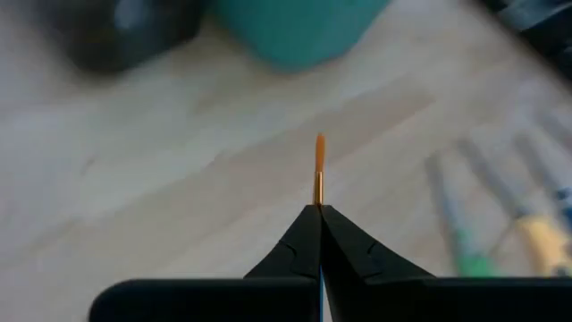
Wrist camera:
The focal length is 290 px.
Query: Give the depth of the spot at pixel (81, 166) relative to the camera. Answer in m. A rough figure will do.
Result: Looks like 0.19 meters.
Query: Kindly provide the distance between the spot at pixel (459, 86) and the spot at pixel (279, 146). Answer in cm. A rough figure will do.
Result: Somewhere around 28 centimeters.
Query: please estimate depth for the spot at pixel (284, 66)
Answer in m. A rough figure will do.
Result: 0.29 meters.
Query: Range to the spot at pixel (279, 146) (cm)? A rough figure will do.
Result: Around 25 centimeters.
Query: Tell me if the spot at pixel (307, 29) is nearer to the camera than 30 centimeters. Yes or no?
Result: Yes
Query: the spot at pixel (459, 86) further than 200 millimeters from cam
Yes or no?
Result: Yes
